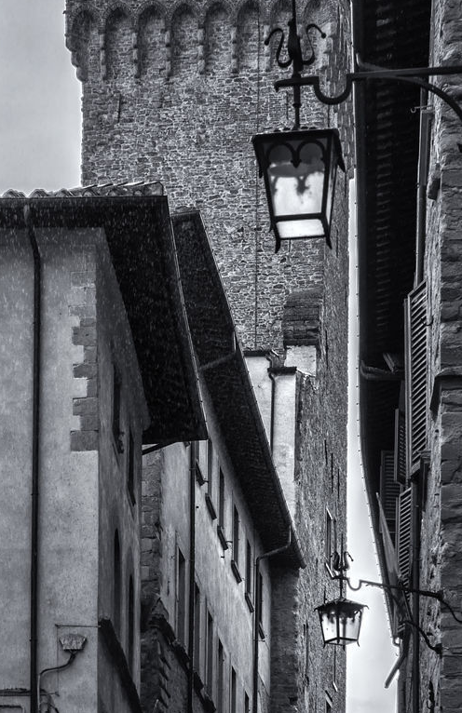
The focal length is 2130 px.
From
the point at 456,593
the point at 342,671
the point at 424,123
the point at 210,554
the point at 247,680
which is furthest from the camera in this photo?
the point at 342,671

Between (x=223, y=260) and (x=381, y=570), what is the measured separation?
12294 millimetres

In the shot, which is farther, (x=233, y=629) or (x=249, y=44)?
(x=249, y=44)

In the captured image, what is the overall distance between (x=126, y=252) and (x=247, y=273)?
94.9 ft

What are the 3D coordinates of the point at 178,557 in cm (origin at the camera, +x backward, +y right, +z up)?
(-2830, -70, -267)

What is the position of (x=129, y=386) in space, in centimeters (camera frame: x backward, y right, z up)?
(-2342, -112, -33)

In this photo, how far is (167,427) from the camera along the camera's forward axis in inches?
1017

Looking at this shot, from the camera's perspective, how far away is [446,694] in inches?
592

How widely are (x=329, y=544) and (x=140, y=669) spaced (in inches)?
1093

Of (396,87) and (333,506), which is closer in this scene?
(396,87)

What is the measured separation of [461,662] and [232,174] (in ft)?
122

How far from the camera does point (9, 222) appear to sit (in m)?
20.4

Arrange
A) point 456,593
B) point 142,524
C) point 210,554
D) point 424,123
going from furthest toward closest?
point 210,554
point 142,524
point 424,123
point 456,593

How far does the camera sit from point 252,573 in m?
40.1

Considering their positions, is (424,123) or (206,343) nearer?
(424,123)

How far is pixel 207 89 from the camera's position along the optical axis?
175 ft

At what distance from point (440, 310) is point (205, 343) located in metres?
13.6

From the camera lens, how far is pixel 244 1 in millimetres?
53878

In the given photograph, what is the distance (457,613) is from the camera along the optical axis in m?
15.3

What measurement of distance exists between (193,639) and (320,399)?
21422 mm

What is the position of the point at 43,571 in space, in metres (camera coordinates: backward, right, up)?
(-19.58, -1.73, -1.97)

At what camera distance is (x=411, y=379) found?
20853 mm

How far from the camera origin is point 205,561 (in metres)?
31.8
